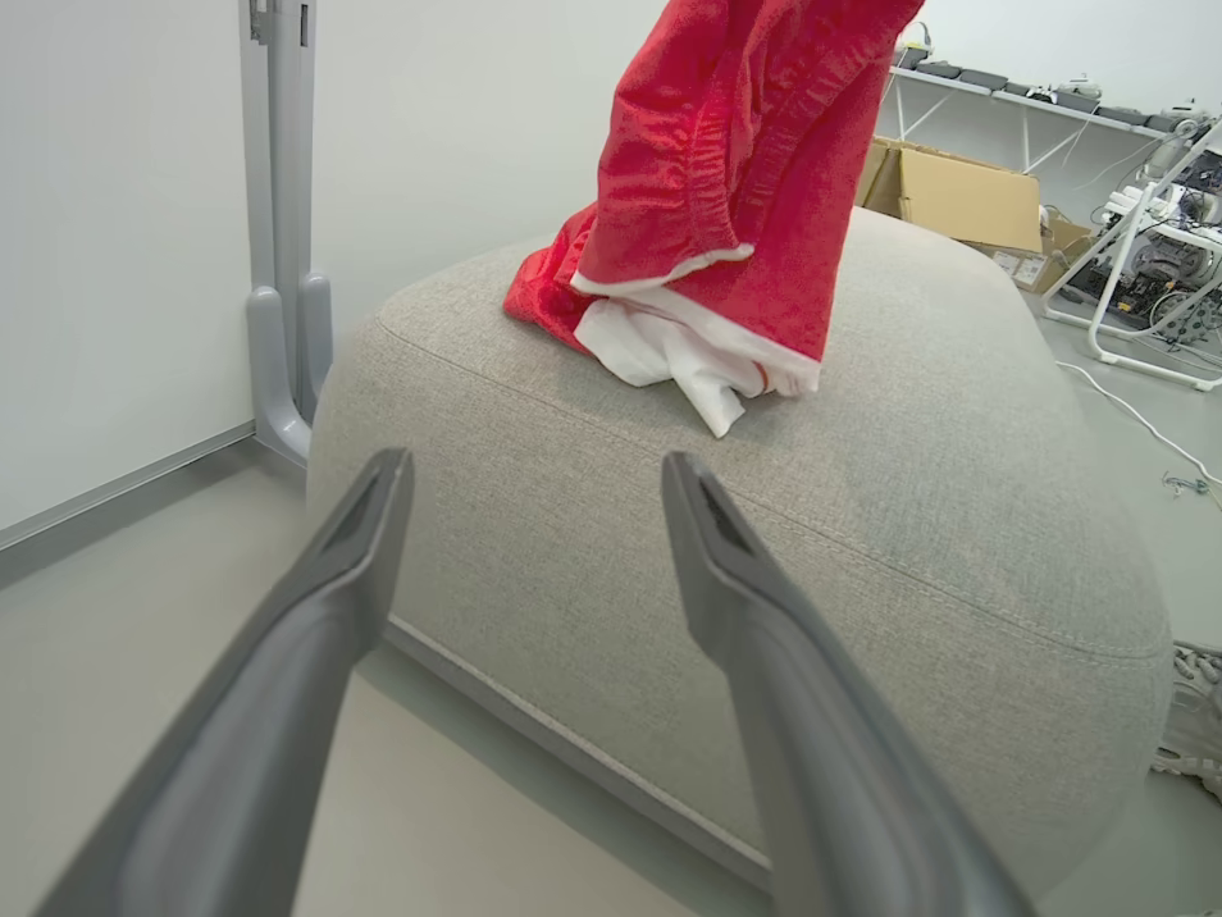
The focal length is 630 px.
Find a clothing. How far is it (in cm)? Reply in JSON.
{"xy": [721, 188], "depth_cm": 29.0}
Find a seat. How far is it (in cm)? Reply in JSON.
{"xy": [552, 542], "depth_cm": 37.3}
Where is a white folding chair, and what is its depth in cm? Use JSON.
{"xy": [1209, 237], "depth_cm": 202.1}
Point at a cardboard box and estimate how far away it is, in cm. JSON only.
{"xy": [954, 194], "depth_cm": 153.0}
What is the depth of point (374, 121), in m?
0.686
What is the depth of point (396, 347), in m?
0.427
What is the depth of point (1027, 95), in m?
2.581
